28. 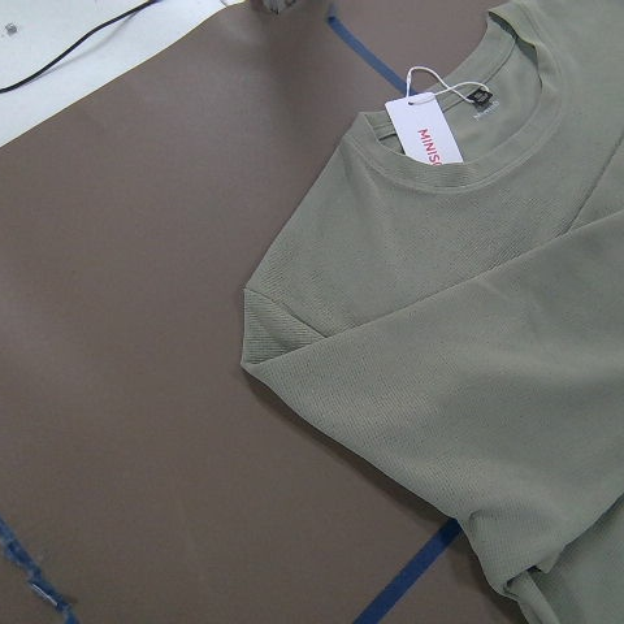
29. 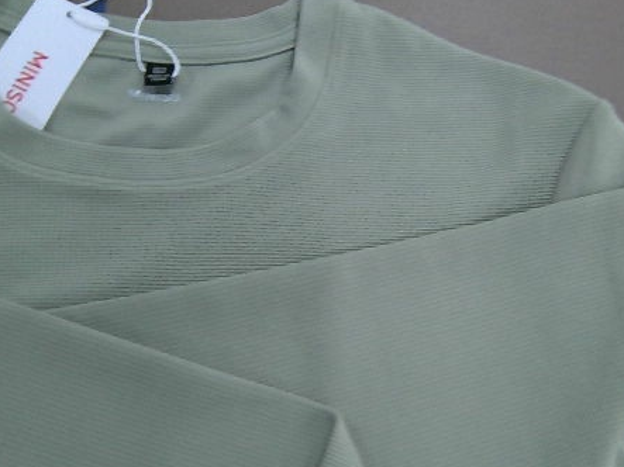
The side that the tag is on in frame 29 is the left.
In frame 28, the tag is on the right.
